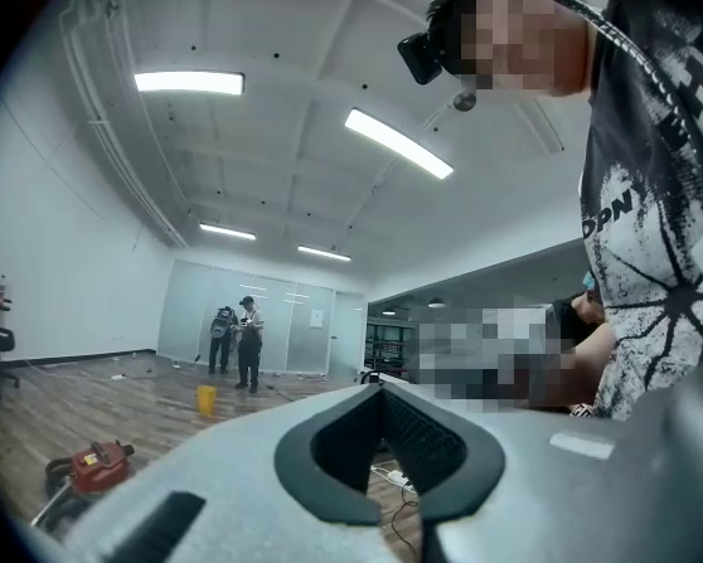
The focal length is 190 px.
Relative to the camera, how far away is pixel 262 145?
2.55 m

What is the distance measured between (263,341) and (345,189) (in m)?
3.78

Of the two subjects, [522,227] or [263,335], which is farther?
[263,335]

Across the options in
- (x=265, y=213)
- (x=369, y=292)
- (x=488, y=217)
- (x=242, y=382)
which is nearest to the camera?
(x=488, y=217)

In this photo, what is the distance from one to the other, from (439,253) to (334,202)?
2281 millimetres

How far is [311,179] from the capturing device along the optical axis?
3.23 m

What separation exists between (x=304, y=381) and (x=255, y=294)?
7.825 ft

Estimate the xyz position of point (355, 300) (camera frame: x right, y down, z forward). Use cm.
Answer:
(12.2, 54.0, 540.9)

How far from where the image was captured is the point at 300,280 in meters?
5.01

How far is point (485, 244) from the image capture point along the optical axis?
237.7 centimetres

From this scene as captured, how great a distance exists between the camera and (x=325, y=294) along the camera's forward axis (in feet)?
16.85

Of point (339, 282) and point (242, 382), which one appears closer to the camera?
point (242, 382)

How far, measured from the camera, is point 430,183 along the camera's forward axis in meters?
2.82

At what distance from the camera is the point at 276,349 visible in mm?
4292

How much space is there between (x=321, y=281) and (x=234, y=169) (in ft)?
10.75

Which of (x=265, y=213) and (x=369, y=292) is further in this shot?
(x=369, y=292)

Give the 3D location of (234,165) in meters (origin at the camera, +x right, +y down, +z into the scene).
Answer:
(-2.145, -2.101, 2.967)

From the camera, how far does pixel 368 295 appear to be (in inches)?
216.50

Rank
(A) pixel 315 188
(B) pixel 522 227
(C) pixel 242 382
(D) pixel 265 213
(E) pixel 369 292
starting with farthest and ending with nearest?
(E) pixel 369 292, (D) pixel 265 213, (A) pixel 315 188, (C) pixel 242 382, (B) pixel 522 227

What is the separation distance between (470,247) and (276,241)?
4.60 metres

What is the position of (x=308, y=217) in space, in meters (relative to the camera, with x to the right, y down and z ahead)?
(-1.009, -1.475, 4.280)

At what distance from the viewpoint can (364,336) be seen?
512.4 cm

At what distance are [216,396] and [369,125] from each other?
3.63 m
